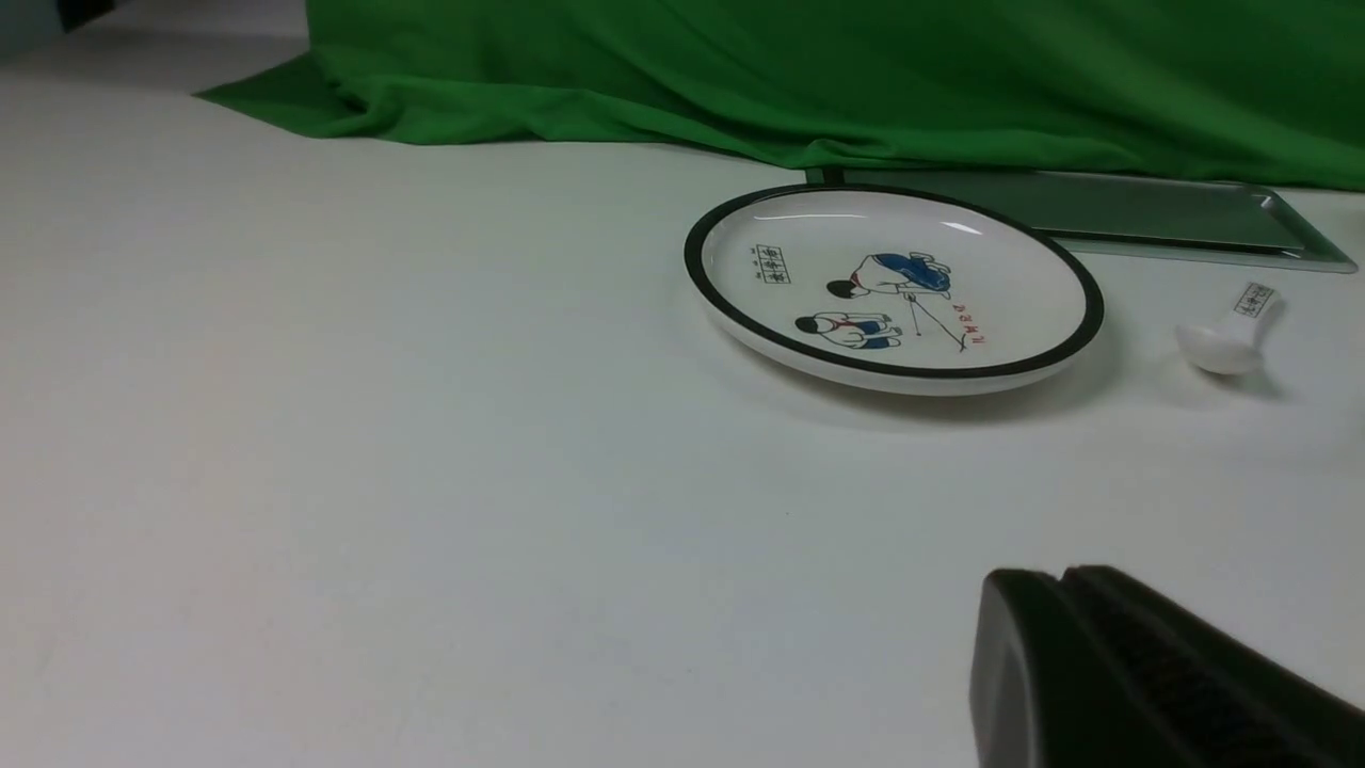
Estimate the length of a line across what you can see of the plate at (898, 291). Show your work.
Real span ≈ 18.2 cm
Edges: (686, 260), (1102, 320)
Span in pixels = √((1102 - 686)² + (320 - 260)²) = 420 px
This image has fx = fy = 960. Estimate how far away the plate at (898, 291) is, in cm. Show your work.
Depth = focal length · real span / span in pixels = 960 · 18.2 / 420 = 41.6 cm
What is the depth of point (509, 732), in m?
0.258
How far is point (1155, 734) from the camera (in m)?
0.089
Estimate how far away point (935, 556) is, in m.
0.323
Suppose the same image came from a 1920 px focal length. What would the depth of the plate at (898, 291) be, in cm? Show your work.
Depth = focal length · real span / span in pixels = 1920 · 18.2 / 420 = 83.2 cm
